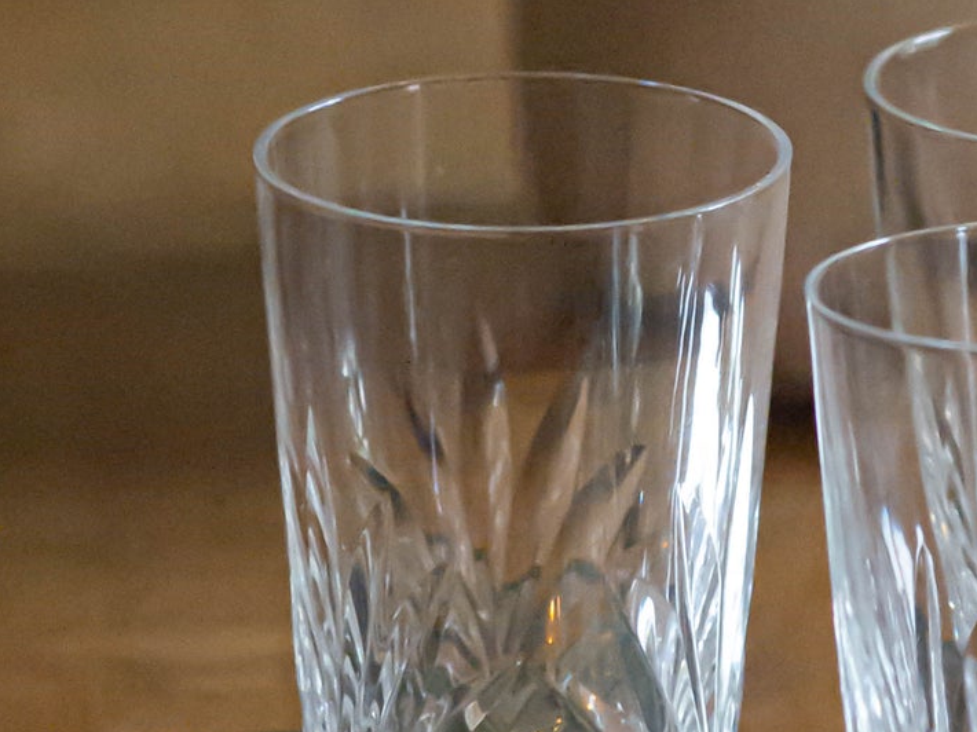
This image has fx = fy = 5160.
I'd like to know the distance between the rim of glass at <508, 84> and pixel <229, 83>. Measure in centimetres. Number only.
32.6
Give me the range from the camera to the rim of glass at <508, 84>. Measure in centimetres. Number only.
65.6
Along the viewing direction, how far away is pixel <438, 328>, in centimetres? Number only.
62.2
